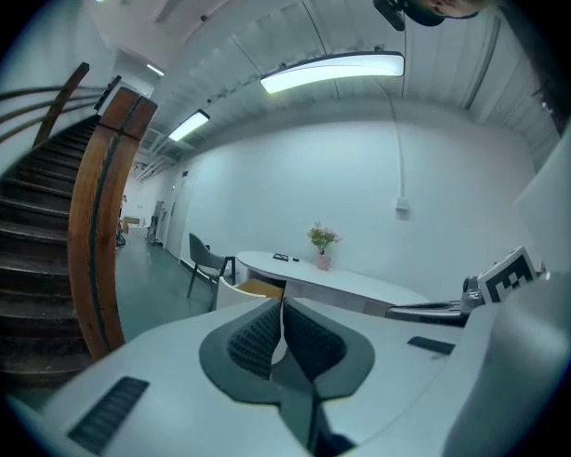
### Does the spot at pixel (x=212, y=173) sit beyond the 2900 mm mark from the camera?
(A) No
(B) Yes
(A) No

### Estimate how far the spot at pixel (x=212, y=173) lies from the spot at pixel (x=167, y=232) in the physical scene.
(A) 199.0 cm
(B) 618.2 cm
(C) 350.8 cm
(A) 199.0 cm

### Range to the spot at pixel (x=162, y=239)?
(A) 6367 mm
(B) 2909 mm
(B) 2909 mm

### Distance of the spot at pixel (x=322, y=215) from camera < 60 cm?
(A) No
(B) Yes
(A) No

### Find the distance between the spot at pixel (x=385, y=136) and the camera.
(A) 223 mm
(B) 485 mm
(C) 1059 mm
(C) 1059 mm

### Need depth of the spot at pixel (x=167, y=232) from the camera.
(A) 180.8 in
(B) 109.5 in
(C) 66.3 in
(B) 109.5 in

